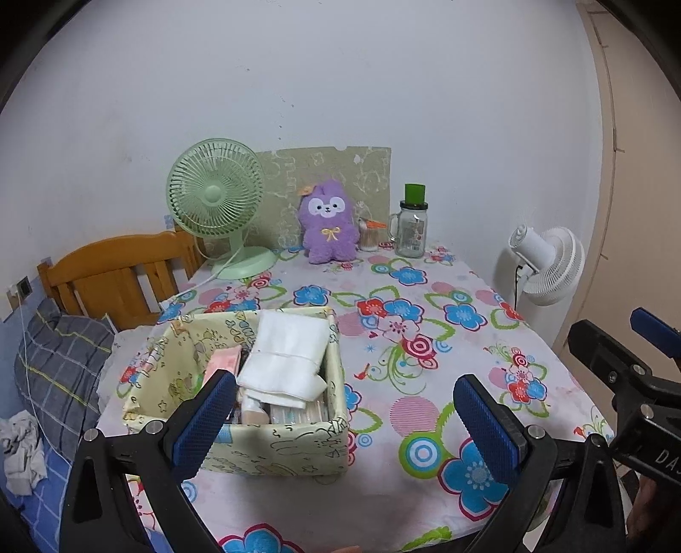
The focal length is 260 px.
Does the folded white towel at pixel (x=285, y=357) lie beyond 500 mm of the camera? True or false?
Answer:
False
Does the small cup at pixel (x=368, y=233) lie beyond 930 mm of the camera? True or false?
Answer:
False
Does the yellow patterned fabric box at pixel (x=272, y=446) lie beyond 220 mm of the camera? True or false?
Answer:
False
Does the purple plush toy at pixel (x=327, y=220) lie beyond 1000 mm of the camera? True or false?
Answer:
False
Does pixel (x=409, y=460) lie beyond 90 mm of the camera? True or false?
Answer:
True
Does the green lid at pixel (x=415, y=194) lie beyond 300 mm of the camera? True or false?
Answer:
True
